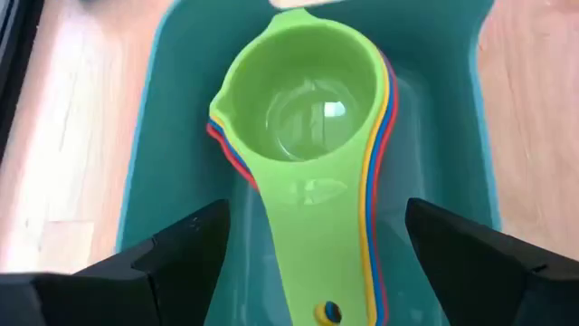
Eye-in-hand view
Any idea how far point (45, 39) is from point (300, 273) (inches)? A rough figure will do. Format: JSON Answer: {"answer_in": 13}
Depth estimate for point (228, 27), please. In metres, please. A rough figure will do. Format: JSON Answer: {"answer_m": 0.15}
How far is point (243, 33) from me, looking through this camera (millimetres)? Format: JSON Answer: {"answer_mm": 160}
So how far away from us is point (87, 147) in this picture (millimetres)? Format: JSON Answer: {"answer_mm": 234}
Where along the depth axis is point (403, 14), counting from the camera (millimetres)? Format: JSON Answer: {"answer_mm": 146}
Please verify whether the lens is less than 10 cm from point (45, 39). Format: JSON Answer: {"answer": false}
